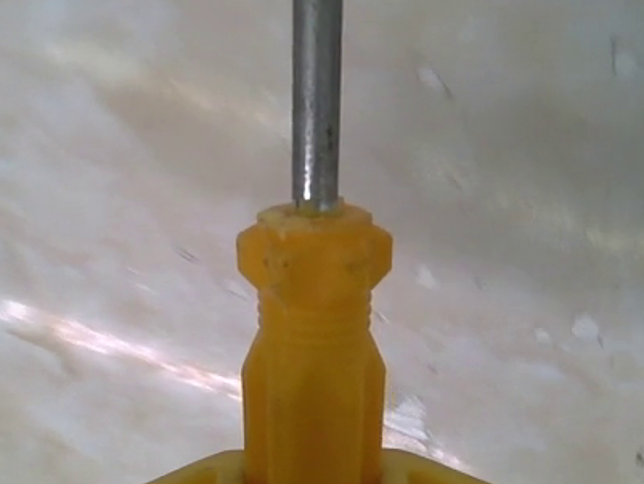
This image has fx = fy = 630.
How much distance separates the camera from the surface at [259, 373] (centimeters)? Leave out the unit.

7.5

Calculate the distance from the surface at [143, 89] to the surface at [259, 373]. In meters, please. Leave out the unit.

0.128

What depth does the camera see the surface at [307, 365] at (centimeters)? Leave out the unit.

7.2

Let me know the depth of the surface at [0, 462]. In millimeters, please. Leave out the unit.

201

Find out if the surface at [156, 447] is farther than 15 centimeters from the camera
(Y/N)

Y

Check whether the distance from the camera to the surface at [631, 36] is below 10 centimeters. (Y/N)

N

